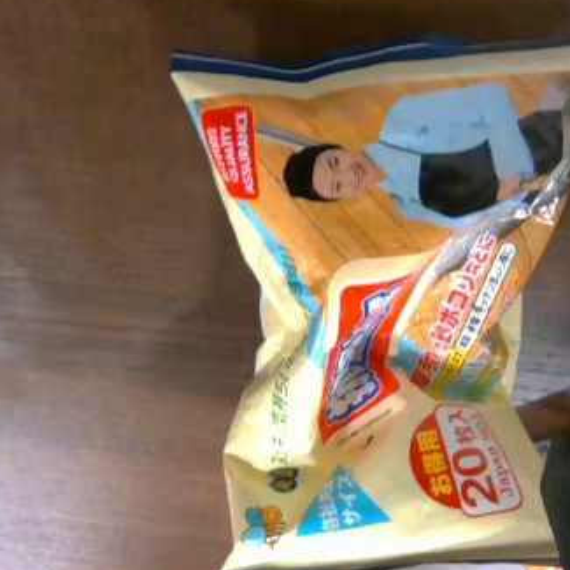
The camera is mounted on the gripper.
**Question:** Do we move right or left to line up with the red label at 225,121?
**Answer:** left

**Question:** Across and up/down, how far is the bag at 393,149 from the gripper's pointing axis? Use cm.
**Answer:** 3.8cm to the right; 2.8cm up

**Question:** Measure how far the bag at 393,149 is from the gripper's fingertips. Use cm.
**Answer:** 10.7cm

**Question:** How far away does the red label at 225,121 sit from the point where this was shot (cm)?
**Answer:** 17.1cm

